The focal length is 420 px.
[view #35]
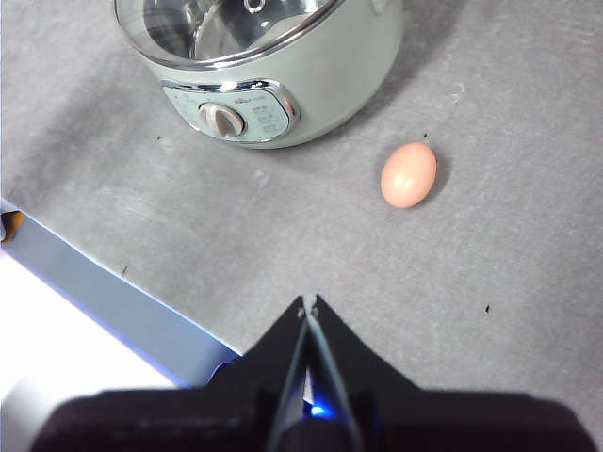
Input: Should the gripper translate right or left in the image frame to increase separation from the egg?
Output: left
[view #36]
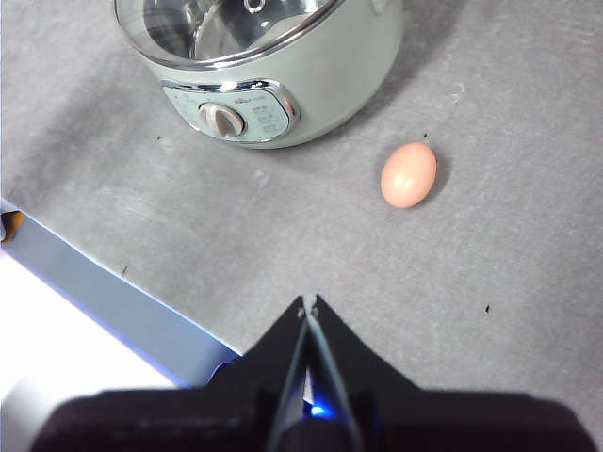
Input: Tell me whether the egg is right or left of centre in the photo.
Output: right
